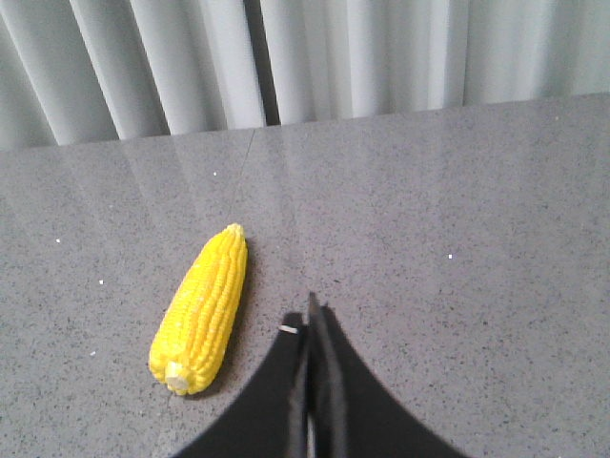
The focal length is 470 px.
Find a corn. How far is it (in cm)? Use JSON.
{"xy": [192, 339], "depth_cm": 32.7}
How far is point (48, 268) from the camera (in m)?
0.49
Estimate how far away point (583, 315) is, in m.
0.36
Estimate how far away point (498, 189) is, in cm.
51.0
